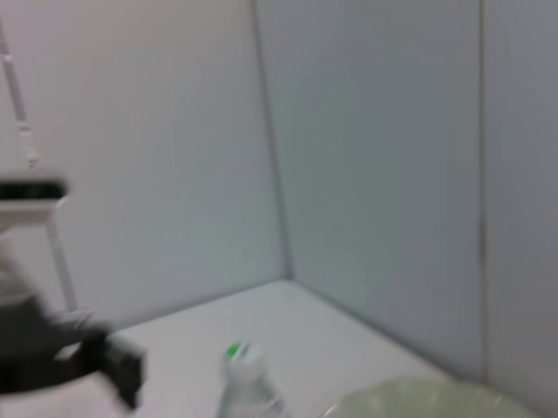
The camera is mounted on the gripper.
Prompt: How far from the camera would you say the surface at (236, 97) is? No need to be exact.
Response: 84 centimeters.

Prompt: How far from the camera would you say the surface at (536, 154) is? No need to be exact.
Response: 46 centimeters.

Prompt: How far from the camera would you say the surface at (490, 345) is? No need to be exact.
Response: 56 centimeters.

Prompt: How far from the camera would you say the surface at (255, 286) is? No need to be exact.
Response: 94 centimeters.

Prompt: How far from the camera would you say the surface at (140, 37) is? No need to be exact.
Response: 75 centimeters.

